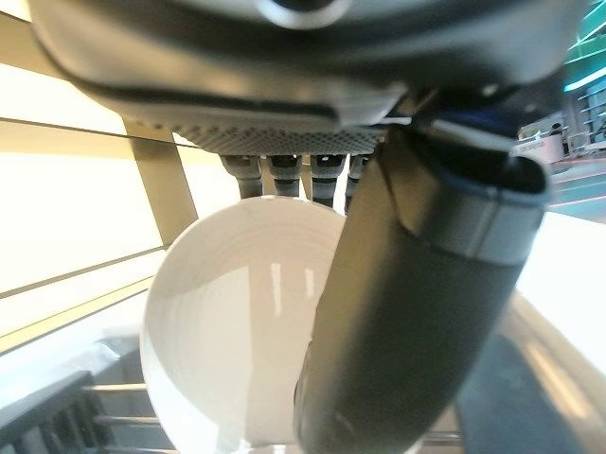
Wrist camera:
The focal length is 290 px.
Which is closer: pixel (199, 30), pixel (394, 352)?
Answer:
Pixel (199, 30), by the look of it.
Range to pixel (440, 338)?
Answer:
About 0.061 m.
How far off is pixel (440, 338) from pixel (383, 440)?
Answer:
It comes to 0.034 m.
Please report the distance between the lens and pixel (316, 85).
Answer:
Approximately 0.048 m.
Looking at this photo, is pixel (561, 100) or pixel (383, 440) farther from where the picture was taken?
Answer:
Pixel (383, 440) is the more distant one.
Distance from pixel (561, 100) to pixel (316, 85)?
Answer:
~0.045 m
